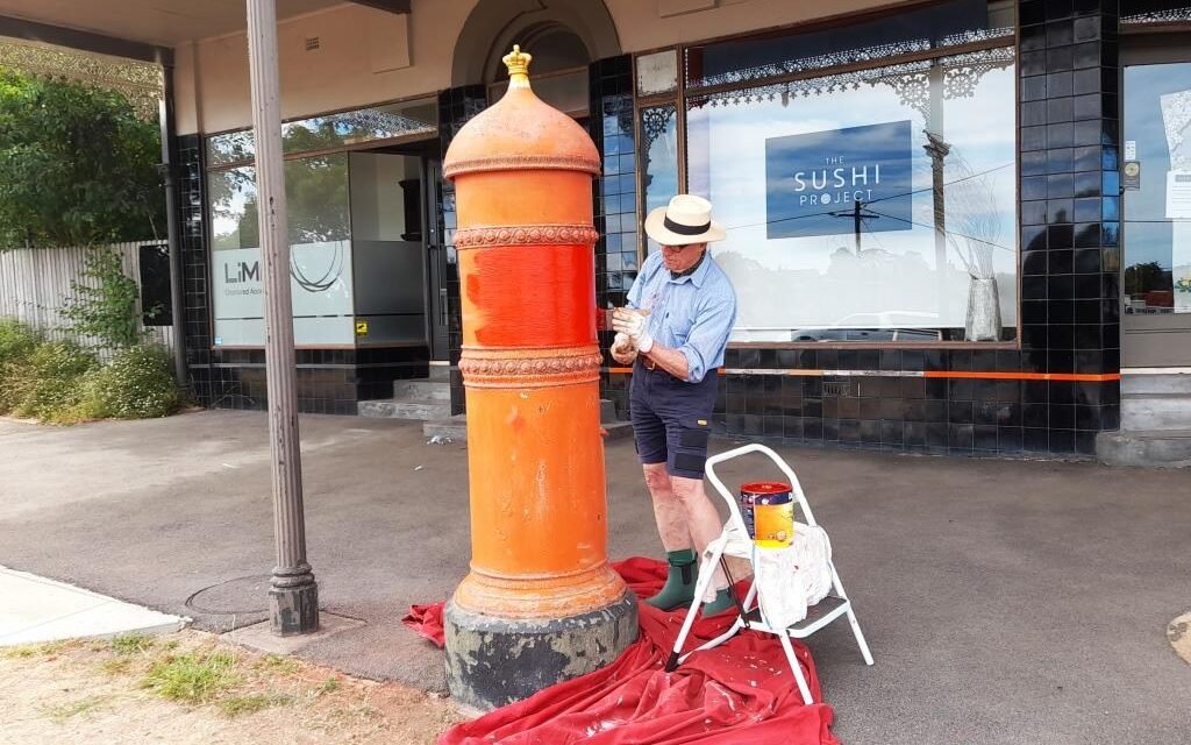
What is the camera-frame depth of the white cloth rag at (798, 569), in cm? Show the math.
Edges: (797, 522), (797, 623)
Actual size parallel to the image plane: about 34.8 cm
Size in the image = 623 - 522 = 101 px
Focal length: about 970 px
Depth = focal length * actual size / size in the image = 970 * 34.8 / 101 = 334.2 cm
